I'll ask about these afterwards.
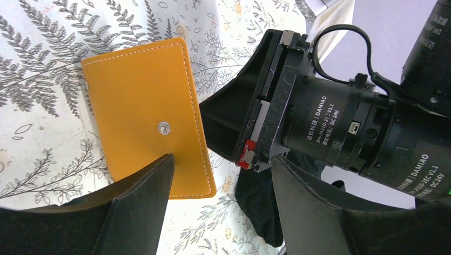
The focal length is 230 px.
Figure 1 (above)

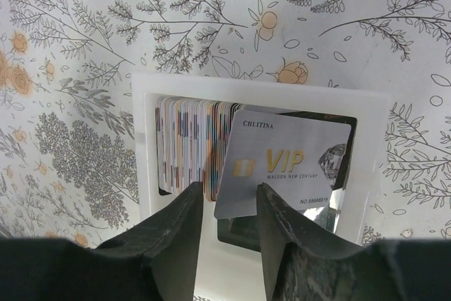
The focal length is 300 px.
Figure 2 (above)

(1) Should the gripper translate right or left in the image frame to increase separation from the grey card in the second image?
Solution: left
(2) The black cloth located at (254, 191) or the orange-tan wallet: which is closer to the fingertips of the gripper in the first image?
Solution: the orange-tan wallet
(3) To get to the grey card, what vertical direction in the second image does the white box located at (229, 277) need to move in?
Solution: up
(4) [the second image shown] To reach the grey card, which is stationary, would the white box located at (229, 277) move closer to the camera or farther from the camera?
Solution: closer
